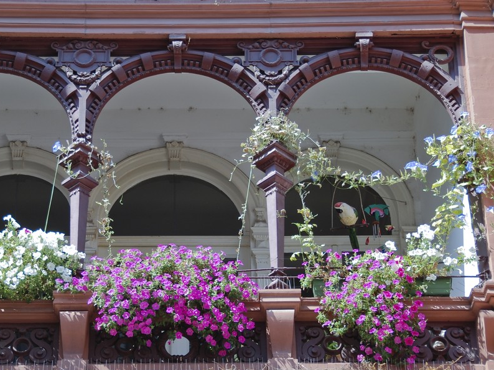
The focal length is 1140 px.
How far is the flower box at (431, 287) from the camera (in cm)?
915.6
